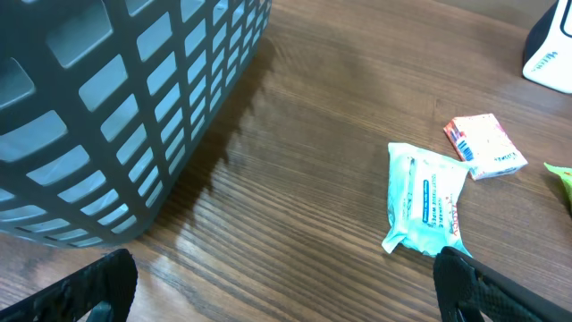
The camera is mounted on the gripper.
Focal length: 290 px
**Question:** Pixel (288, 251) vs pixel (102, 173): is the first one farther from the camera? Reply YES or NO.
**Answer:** YES

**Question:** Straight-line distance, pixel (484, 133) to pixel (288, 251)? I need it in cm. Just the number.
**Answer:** 25.9

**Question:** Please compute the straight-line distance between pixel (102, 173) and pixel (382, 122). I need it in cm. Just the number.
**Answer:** 30.2

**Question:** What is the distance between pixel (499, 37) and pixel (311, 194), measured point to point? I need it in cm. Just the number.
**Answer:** 47.7

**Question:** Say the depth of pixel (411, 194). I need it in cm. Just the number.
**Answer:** 26.3

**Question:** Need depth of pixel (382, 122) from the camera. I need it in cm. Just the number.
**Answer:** 35.6

